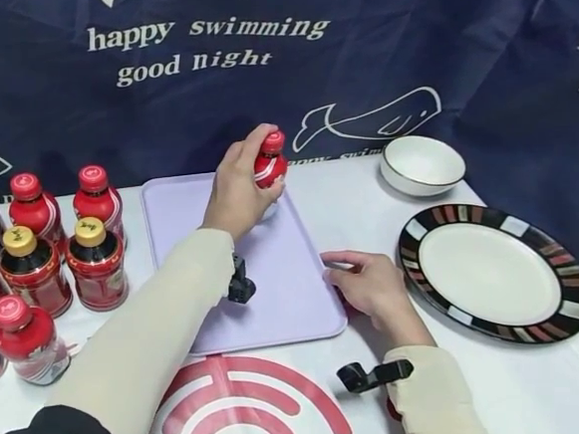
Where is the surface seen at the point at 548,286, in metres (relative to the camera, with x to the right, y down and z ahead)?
(0.299, 0.092, 0.671)

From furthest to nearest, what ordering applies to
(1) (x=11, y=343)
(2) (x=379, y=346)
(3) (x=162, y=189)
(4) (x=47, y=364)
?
(3) (x=162, y=189) > (2) (x=379, y=346) > (4) (x=47, y=364) > (1) (x=11, y=343)

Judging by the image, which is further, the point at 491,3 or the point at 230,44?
the point at 491,3

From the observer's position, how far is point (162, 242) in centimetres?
61.3

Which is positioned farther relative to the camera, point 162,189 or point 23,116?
point 162,189

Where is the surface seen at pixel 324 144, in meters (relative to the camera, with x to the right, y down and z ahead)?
(0.049, -0.121, 0.744)

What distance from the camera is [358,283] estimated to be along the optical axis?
55.6 cm

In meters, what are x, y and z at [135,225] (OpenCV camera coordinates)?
(-0.210, 0.014, 0.624)

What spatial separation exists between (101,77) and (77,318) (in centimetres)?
31.7

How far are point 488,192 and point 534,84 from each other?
202mm

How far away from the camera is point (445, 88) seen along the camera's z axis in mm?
733

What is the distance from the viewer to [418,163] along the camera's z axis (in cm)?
74.1

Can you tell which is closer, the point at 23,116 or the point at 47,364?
the point at 47,364

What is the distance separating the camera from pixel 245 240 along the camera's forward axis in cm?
64.4

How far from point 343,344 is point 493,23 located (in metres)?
0.473

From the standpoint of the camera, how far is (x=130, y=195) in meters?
0.653

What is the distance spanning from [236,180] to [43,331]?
0.271m

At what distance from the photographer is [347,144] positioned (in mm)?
766

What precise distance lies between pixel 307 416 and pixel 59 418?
298mm

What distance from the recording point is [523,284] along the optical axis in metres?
0.656

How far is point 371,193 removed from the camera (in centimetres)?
74.4

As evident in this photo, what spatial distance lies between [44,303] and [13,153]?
0.711 ft

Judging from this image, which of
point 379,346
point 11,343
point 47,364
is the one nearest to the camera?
point 11,343
